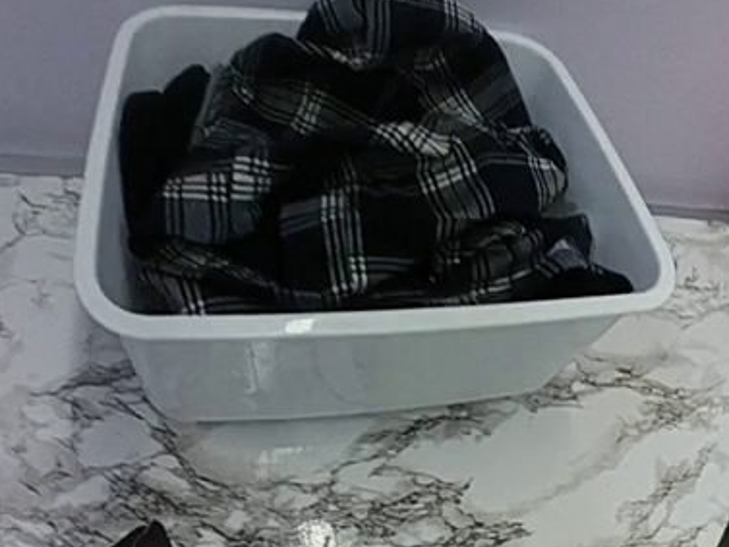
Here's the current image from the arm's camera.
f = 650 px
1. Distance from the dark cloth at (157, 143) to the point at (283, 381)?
roughly 17.4 centimeters
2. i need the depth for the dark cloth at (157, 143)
I'd say 40.7 centimeters.
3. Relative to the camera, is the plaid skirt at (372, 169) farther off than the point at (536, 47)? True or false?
False
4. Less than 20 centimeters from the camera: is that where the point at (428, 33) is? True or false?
False
